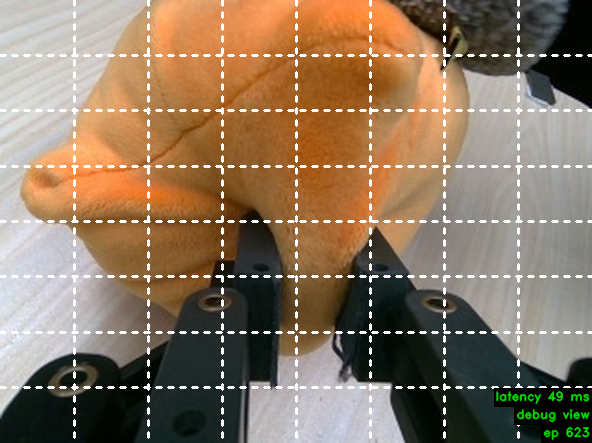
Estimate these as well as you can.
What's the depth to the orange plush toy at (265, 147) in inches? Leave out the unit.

3.1

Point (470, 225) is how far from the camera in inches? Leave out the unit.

9.3

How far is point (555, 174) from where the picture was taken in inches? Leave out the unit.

11.6

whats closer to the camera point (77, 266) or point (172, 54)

point (172, 54)

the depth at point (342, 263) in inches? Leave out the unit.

3.4

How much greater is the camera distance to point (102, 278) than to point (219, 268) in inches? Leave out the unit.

2.6

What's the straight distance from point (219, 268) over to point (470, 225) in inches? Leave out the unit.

7.4

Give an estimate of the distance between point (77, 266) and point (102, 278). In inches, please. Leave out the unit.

0.4

